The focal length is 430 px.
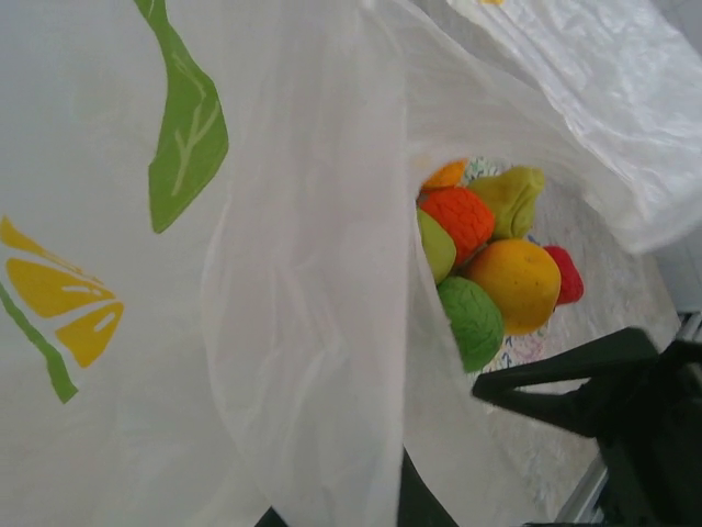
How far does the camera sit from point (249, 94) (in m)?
0.290

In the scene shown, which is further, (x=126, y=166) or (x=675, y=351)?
(x=126, y=166)

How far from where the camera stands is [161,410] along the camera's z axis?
23.6 centimetres

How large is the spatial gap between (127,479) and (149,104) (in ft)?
0.717

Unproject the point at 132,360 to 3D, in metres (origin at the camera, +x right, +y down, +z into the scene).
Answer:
(-0.120, 0.052, 0.236)

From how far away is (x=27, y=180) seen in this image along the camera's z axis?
0.226 m

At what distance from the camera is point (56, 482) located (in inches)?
7.89

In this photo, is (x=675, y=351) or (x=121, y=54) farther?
(x=121, y=54)

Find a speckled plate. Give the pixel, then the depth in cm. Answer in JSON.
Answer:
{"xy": [524, 349], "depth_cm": 41.2}

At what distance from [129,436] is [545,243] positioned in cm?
43.8

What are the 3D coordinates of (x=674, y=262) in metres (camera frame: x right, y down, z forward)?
(0.499, -0.004, 0.654)

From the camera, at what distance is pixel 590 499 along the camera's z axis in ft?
1.410

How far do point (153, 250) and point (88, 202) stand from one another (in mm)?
43

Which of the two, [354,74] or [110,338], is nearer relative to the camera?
[110,338]

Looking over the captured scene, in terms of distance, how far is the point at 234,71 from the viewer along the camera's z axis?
11.55 inches

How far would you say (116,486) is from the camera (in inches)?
8.44

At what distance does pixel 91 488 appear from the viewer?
0.681 ft

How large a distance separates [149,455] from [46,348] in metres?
0.076
